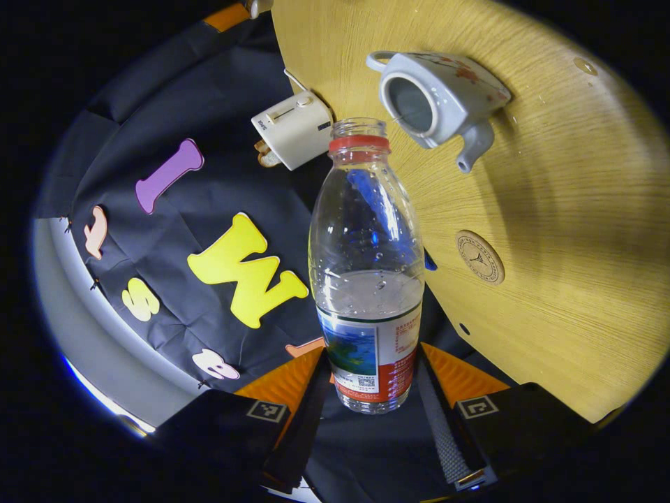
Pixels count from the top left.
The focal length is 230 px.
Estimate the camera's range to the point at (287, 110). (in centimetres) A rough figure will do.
It's 33 centimetres away.
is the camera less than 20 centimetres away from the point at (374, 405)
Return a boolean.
True
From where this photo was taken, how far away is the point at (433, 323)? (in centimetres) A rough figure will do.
70 centimetres or so.
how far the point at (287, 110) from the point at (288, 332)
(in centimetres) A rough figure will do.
approx 72 centimetres
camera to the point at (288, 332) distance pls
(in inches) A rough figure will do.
28 inches, roughly.
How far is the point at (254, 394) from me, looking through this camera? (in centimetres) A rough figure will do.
Close to 8 centimetres.
